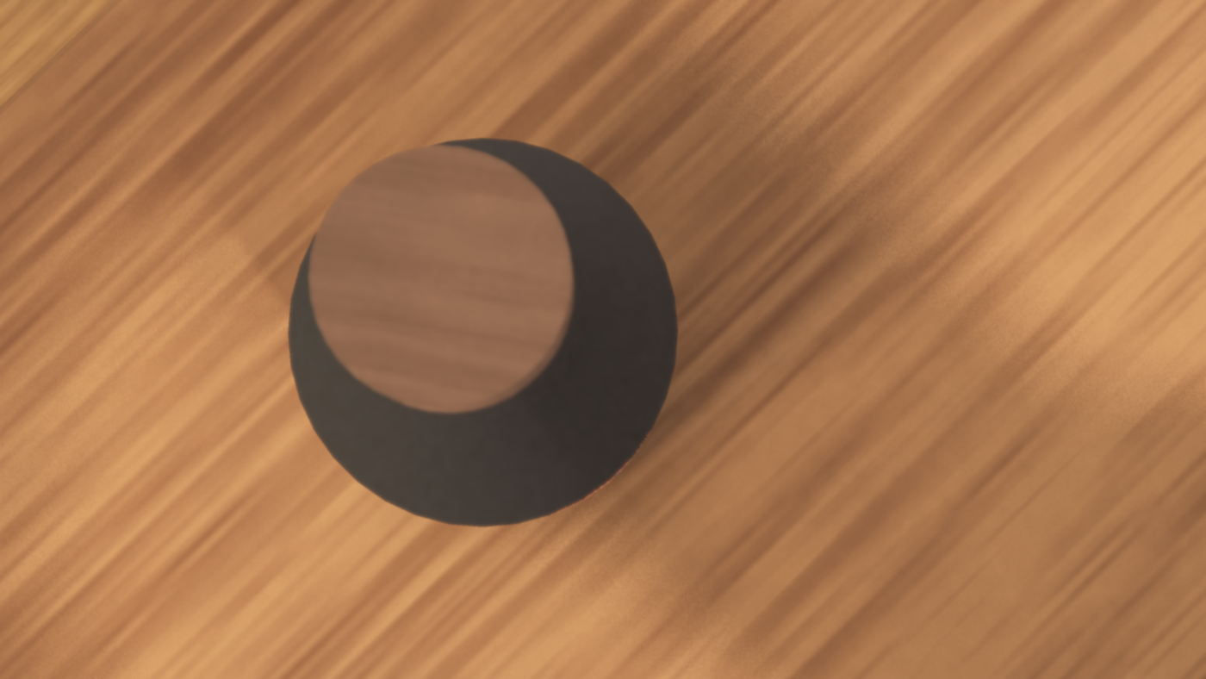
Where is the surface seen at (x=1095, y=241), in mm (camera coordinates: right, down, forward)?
(105, -21, 499)

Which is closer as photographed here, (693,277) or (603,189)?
(603,189)

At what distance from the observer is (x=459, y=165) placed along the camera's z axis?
0.27m

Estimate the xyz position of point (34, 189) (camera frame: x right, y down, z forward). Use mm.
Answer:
(-122, -32, 499)

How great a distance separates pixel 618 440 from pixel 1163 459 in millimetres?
188

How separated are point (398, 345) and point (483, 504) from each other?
86 millimetres

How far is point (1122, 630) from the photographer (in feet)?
1.62

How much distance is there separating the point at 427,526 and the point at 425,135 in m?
0.08

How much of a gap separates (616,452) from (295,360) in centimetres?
5.1

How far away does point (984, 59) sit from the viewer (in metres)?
0.50

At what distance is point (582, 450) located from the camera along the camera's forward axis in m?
0.34

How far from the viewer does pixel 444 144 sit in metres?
0.36

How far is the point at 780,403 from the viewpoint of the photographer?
0.50m

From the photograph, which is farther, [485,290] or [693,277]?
[693,277]

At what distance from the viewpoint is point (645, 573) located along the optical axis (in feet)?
1.62

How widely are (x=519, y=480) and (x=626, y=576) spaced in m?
0.16

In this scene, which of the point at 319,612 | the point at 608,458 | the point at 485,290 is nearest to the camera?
the point at 485,290

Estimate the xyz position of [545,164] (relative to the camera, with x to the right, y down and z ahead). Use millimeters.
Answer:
(-9, -26, 351)

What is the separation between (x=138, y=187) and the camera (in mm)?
499

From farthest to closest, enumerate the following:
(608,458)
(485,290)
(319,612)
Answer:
(319,612) > (608,458) > (485,290)

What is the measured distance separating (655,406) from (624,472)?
0.14 metres

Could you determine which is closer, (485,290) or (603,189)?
(485,290)

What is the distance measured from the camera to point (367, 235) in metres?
0.27
